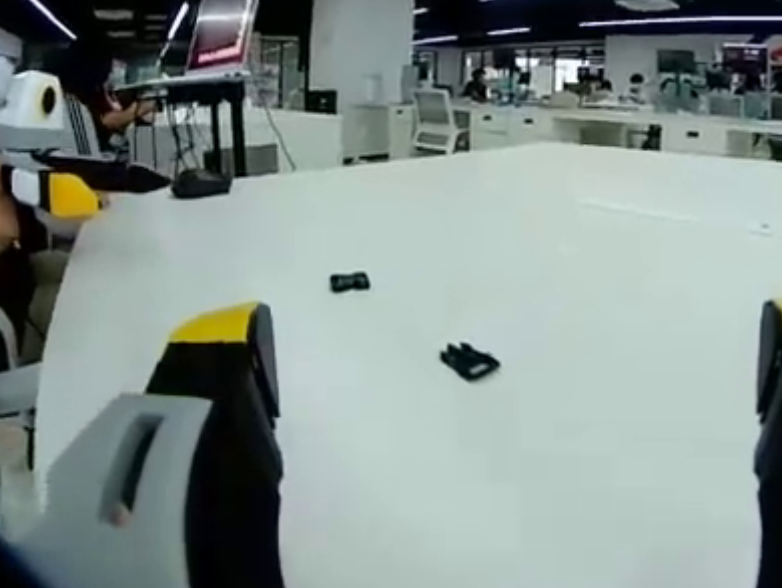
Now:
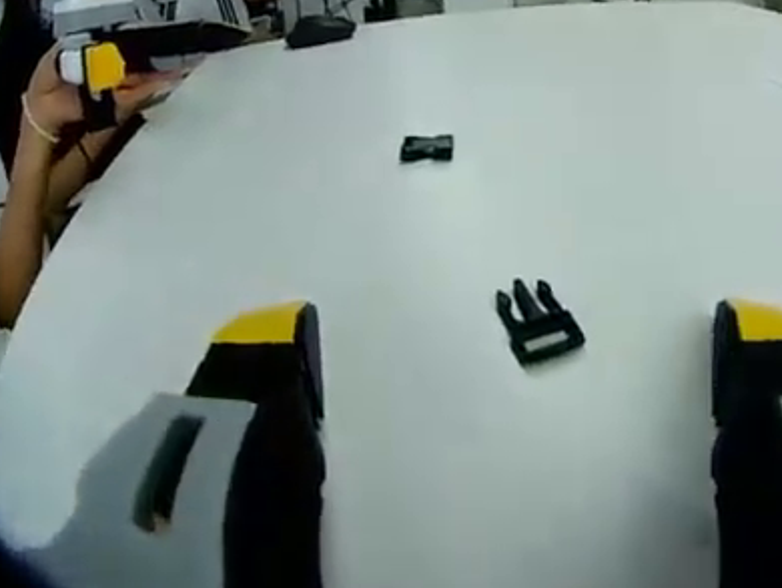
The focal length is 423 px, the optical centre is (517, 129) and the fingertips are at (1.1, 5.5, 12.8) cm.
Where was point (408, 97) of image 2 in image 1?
[311, 245]
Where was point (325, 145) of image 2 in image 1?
[263, 283]
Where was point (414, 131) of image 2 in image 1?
[335, 271]
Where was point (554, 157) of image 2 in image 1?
[442, 281]
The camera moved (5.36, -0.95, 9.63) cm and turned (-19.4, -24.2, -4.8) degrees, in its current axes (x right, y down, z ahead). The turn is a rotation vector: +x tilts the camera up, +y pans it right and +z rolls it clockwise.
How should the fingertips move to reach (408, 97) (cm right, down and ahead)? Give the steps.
Match in image 1: (311, 245)
Lens distortion: too large to triangulate
Estimated depth ≈ 32.1 cm
Right of the camera ≈ -8.5 cm
Down from the camera ≈ -2.5 cm
From the fingertips = (right, down, depth) − fingertips = (-8.5, -2.5, 32.1) − (1.1, 5.5, 12.8) = (-9.6, -8.0, 19.3) cm
Between the fingers? no
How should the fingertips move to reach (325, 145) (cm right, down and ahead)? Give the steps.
Match in image 1: (263, 283)
Lens distortion: too large to triangulate
Estimated depth ≈ 24.7 cm
Right of the camera ≈ -12.1 cm
Down from the camera ≈ 1.0 cm
From the fingertips = (right, down, depth) − fingertips = (-12.1, 1.0, 24.7) − (1.1, 5.5, 12.8) = (-13.2, -4.5, 11.9) cm
Between the fingers? no
